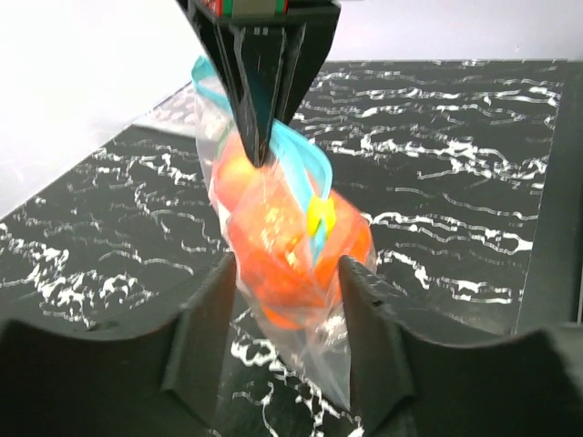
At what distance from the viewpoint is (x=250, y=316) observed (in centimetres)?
32.8

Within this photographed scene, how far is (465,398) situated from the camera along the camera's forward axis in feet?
0.17

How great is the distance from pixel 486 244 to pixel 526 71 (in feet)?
1.15

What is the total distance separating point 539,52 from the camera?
56.3 cm

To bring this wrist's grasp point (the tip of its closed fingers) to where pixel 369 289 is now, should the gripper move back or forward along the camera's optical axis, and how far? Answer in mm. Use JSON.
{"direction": "back", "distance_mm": 43}

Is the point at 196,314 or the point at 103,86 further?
the point at 103,86

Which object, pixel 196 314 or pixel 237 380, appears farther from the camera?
pixel 237 380

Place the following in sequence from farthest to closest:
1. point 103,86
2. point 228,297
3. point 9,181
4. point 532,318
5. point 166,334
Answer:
point 103,86, point 9,181, point 532,318, point 228,297, point 166,334

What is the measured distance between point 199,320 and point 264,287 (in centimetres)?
8.6

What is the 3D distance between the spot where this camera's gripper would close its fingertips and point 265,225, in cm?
3.1

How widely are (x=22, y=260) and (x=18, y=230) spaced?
85 mm

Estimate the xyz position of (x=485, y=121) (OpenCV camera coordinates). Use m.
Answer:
(0.248, -0.129, 0.453)

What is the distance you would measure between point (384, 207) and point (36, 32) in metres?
0.59

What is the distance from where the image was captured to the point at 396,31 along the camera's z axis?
64.9 cm

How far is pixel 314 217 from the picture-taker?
156 millimetres

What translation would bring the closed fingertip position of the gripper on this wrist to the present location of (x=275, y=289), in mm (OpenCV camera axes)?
(-6, 13, 21)

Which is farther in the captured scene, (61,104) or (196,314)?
(61,104)

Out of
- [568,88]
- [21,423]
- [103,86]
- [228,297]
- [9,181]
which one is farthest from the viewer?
[103,86]

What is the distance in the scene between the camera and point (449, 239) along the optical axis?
33.7 centimetres

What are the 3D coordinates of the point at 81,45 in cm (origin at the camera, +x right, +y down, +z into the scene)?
(-36.4, -30.3, 60.4)

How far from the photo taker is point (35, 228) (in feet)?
1.71

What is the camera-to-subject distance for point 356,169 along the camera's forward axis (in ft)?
1.46

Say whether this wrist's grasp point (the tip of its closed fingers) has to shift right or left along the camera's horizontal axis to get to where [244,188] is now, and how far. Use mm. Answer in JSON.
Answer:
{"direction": "left", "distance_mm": 26}

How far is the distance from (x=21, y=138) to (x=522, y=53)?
82.7 cm

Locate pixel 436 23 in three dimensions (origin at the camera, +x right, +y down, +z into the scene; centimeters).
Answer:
(24.9, -34.4, 60.8)

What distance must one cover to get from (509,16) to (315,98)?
0.33m

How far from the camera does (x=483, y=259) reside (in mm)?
313
